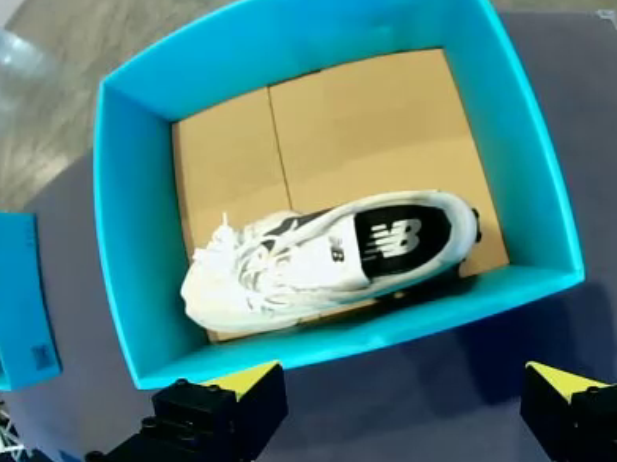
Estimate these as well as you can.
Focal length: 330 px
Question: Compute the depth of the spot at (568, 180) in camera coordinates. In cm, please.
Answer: The spot at (568, 180) has a depth from the camera of 28.9 centimeters.

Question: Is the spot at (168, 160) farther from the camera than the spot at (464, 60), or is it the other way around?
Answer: Checking the spot at (168, 160) against the spot at (464, 60), the farther from the camera turns out to be the spot at (168, 160).

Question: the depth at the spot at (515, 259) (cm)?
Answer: The z-distance from the camera to the spot at (515, 259) is 27.7 centimeters.

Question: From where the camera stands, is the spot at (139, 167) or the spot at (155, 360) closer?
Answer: When the spot at (139, 167) and the spot at (155, 360) are compared by distance to the camera, the closer is the spot at (155, 360).

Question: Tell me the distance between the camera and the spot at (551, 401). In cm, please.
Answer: Judging by eye, the spot at (551, 401) is 6.4 centimeters from the camera.

